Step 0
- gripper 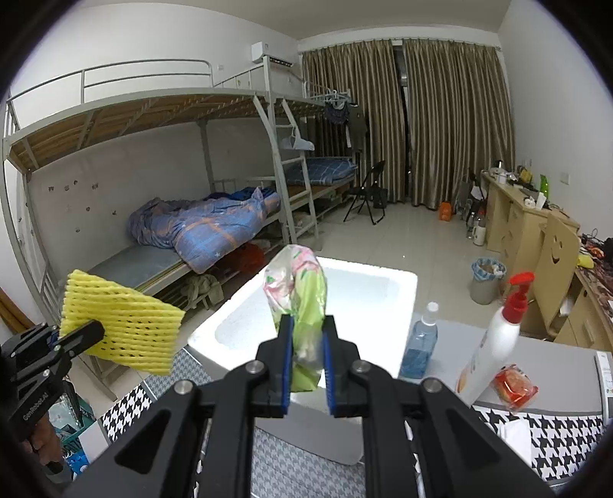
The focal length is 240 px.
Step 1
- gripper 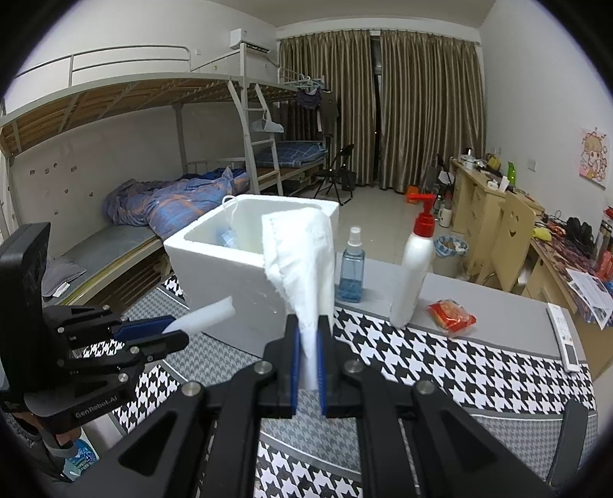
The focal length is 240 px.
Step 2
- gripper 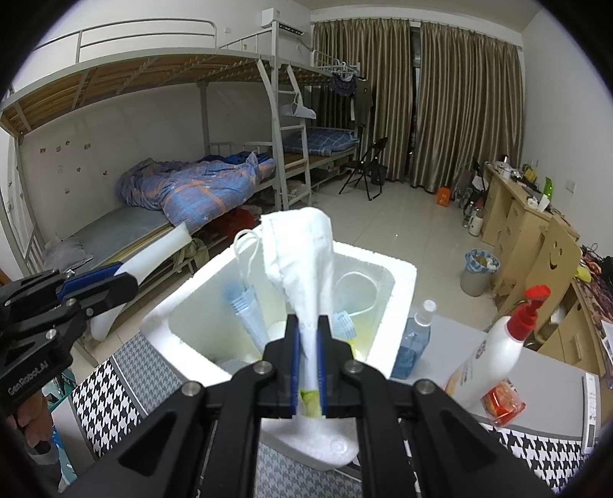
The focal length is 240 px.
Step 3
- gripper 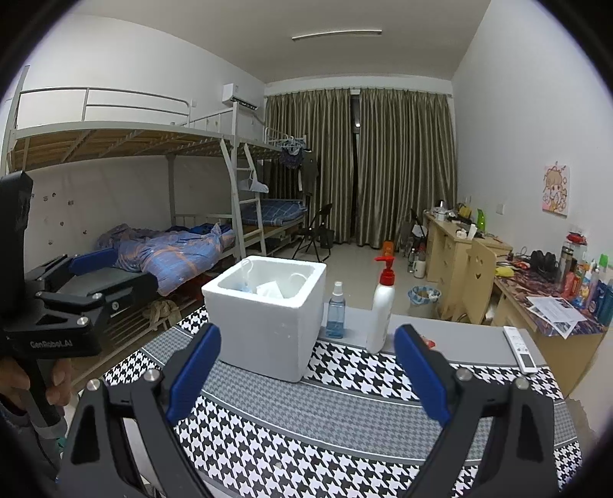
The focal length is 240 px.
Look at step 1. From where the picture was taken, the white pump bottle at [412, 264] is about 0.27 metres away.
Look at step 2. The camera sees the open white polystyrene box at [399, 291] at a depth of 0.18 metres.
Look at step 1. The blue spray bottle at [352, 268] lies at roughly 0.36 metres from the camera.
